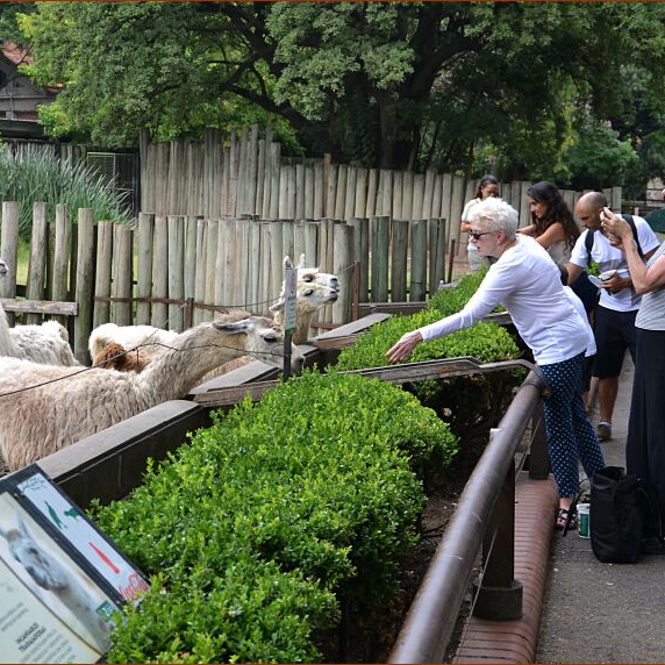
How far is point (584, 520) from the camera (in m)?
6.398
